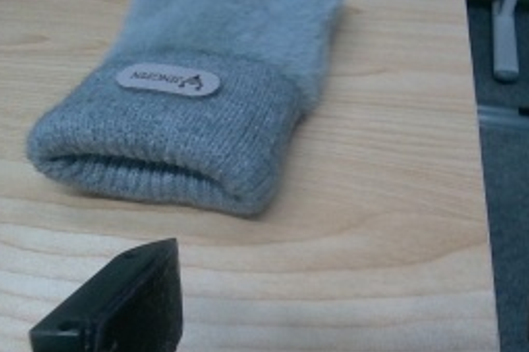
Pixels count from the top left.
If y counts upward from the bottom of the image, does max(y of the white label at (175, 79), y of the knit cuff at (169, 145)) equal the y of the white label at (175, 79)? yes
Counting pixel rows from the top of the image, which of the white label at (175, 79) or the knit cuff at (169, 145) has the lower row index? the white label
